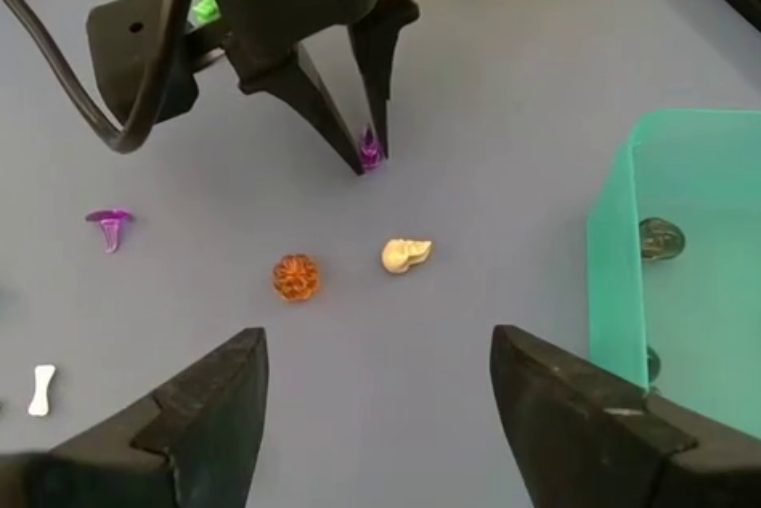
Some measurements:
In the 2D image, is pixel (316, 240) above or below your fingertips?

Above.

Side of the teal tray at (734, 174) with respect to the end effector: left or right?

Right.

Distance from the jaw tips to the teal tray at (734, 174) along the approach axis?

13.6cm.

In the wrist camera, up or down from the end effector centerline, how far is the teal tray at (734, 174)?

1.5cm up.

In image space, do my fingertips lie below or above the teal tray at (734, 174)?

Below.

